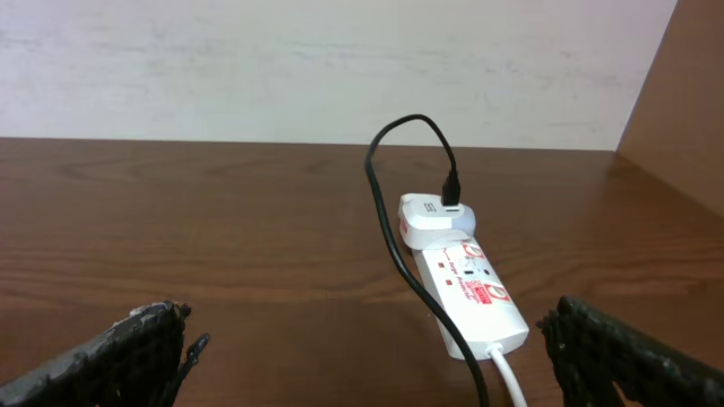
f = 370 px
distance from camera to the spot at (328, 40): 53.5 centimetres.
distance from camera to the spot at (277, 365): 26.3 centimetres.
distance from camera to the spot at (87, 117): 55.8 centimetres.
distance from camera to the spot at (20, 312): 29.3 centimetres.
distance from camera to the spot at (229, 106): 57.2 centimetres.
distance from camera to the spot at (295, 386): 25.0 centimetres.
